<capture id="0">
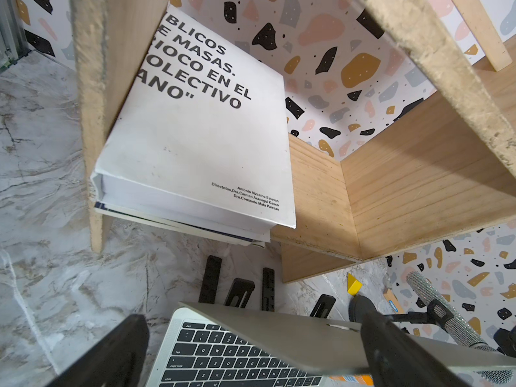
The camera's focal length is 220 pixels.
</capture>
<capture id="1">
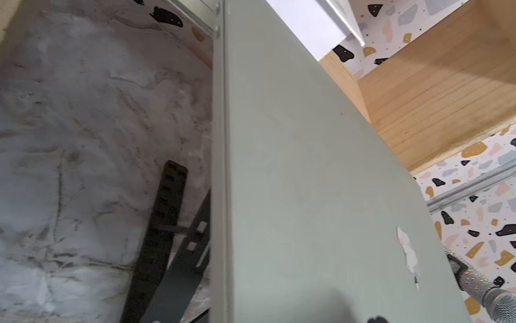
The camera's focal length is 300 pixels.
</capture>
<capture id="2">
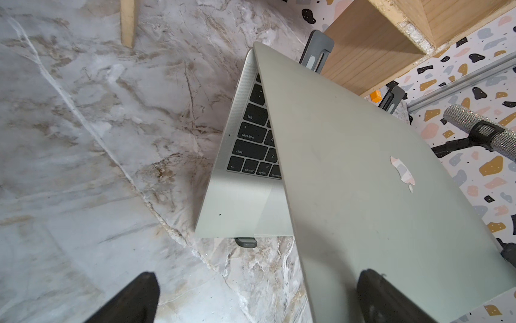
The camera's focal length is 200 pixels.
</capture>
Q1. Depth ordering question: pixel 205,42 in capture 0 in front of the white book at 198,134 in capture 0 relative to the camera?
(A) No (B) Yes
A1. (A)

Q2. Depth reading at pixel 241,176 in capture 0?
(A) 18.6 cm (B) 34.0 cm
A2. (A)

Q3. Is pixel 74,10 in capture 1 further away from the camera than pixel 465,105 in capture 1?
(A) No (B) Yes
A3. (B)

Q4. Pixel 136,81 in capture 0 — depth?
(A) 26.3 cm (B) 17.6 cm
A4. (B)

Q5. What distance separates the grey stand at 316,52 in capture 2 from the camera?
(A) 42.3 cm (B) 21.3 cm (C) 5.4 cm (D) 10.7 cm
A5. (B)

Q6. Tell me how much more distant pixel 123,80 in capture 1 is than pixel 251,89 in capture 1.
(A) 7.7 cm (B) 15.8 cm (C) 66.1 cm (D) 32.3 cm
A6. (D)

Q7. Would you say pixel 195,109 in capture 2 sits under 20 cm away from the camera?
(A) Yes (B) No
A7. (B)

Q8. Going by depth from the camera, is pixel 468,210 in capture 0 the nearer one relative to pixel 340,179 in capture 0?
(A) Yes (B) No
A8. (A)

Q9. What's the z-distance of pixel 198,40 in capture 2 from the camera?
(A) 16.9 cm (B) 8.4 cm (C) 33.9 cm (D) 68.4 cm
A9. (C)

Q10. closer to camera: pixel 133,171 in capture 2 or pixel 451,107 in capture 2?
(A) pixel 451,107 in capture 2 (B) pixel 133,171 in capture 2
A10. (B)

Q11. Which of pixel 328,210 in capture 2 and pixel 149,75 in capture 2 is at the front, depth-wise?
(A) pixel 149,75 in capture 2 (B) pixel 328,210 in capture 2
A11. (B)

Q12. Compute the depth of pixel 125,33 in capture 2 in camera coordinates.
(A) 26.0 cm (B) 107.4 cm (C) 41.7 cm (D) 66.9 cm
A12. (A)

